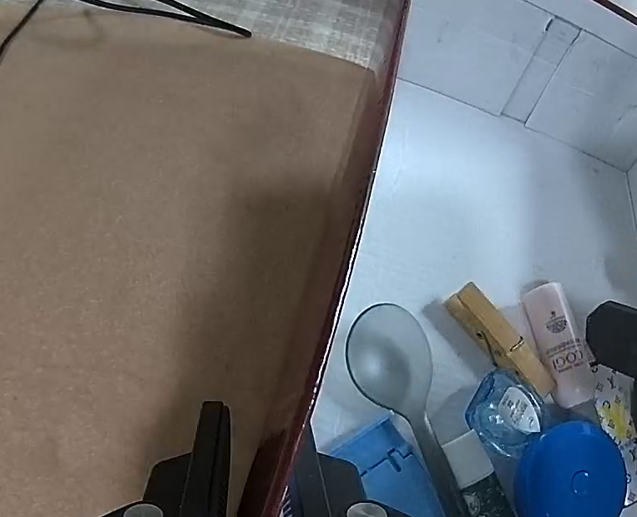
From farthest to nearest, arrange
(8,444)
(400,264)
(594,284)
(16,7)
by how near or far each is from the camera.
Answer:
(16,7), (594,284), (400,264), (8,444)

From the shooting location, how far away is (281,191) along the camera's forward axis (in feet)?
0.778

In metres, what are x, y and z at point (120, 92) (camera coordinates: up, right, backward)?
(0.091, -0.105, -0.253)

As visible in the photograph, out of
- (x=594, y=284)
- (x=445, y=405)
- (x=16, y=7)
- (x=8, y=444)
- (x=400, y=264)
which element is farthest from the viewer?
(x=16, y=7)

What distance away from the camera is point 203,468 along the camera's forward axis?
0.089 meters

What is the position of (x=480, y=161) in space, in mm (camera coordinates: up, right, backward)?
(54, 91, -273)

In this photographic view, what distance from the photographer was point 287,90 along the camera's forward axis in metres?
0.274

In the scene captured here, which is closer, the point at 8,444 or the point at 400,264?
the point at 8,444

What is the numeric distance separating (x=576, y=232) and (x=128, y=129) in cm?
24.6

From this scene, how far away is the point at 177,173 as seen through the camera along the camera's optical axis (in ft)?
0.760

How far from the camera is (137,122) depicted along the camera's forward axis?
0.244m

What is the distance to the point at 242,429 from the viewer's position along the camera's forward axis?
7.14 inches

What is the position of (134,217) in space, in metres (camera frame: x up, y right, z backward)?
(0.019, -0.081, -0.216)

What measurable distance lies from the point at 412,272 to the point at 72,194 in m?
0.159

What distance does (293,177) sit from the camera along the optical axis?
24.3cm

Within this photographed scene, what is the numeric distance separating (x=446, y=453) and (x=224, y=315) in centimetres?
10.2

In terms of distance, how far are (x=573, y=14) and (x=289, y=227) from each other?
191mm

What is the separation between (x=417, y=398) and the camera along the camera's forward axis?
191 millimetres

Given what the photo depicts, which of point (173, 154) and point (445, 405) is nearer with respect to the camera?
point (445, 405)

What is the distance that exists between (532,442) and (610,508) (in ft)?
0.146

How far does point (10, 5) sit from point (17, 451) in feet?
0.999

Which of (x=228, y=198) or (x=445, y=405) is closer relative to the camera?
(x=445, y=405)

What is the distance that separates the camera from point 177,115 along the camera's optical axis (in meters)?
0.251
